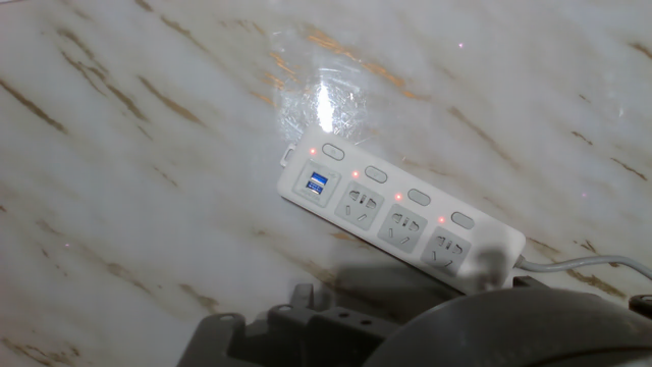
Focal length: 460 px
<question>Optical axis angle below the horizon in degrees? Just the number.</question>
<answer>89</answer>
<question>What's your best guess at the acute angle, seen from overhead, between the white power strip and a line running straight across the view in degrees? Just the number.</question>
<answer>28</answer>
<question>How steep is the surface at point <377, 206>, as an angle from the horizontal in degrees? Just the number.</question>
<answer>1</answer>
